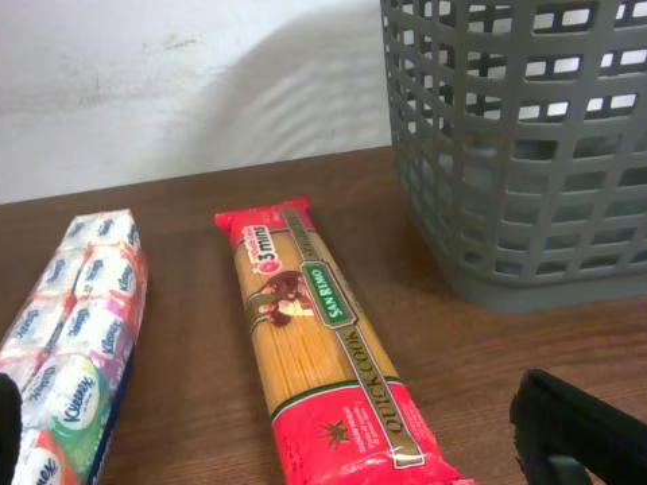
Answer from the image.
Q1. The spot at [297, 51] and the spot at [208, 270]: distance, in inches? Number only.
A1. 12.3

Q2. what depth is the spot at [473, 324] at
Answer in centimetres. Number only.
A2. 34.3

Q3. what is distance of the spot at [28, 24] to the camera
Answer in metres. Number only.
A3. 0.476

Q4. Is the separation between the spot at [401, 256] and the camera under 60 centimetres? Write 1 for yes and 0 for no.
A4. 1

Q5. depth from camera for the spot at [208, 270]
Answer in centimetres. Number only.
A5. 41.9

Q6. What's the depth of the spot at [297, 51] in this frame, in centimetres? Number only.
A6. 55.5

